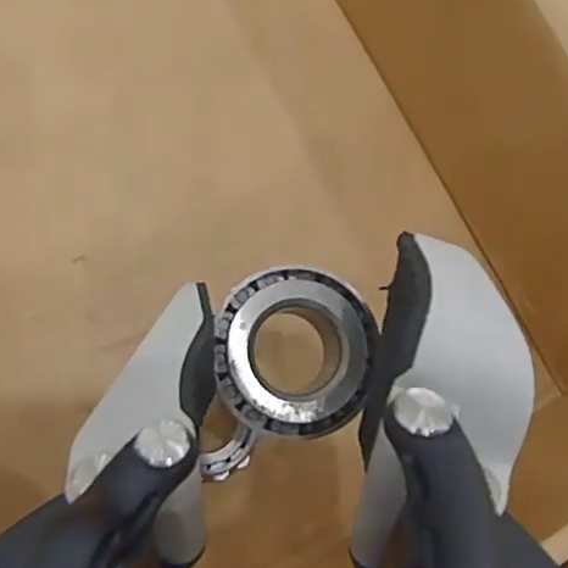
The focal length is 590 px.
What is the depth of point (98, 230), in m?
0.190
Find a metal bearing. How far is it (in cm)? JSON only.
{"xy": [318, 298], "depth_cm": 13.0}
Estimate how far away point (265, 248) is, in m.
0.196
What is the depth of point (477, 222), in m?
0.201
